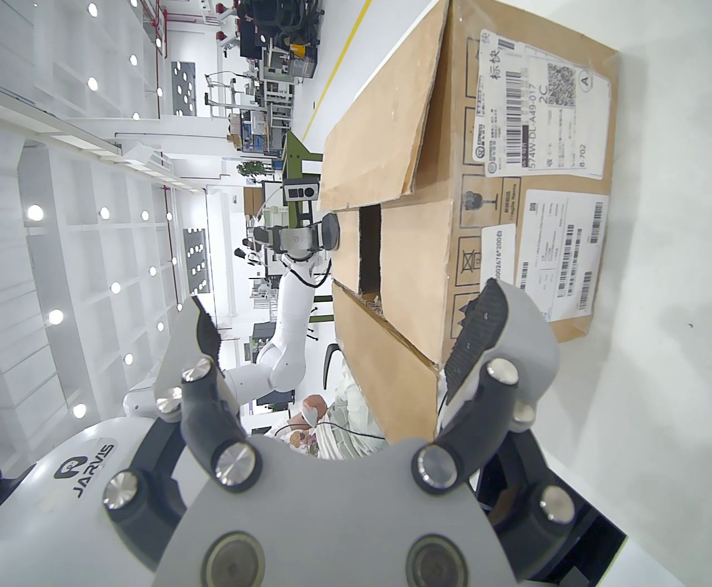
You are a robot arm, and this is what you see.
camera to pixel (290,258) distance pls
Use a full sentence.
Seen from the camera, pixel (290,258) lies at a depth of 54.1 cm.

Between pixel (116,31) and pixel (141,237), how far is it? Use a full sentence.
The distance separating pixel (141,237) and pixel (116,31) is roughly 381.0 cm.

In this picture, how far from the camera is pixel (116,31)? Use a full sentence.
The photo places pixel (116,31) at a depth of 408.8 cm.

